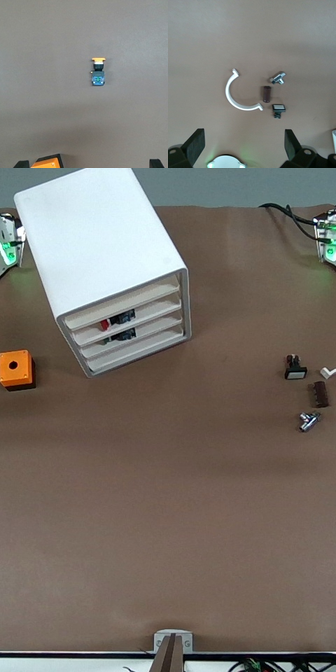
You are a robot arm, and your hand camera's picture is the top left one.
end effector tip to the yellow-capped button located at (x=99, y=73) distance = 419 millimetres.
